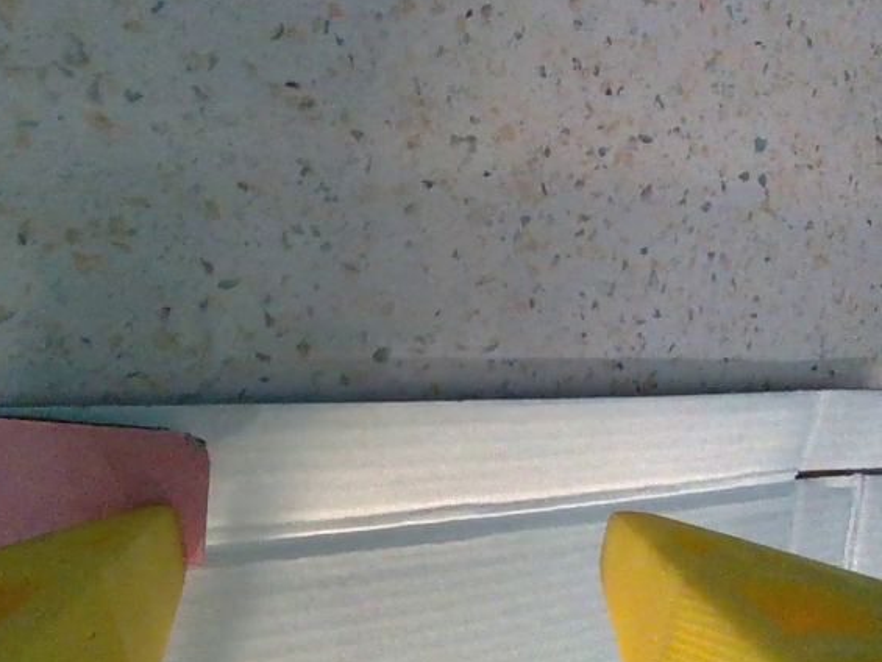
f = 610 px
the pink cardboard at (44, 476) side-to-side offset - 5 cm to the left
